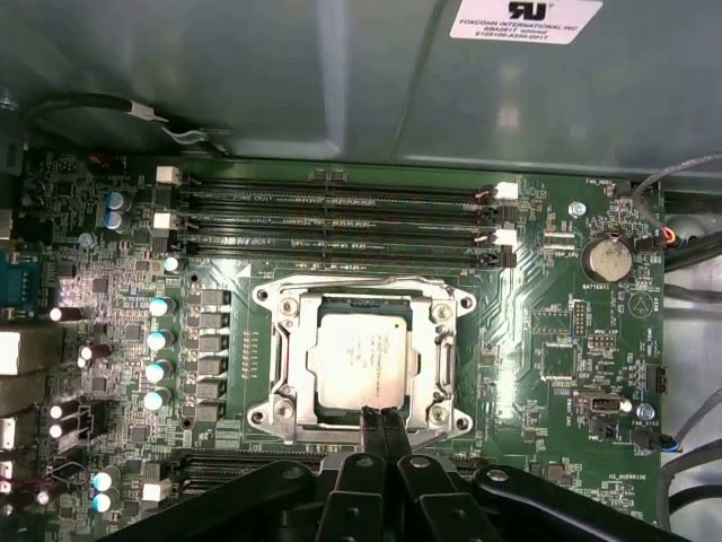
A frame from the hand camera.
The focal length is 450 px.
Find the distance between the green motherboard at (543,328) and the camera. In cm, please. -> 21.2 centimetres
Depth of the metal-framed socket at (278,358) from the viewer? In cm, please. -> 20.4 centimetres
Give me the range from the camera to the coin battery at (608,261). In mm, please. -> 208 millimetres
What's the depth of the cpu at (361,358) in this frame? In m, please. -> 0.202 metres
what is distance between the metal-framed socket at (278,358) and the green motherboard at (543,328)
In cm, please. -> 12.6 centimetres
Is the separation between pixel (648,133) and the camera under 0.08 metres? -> nope
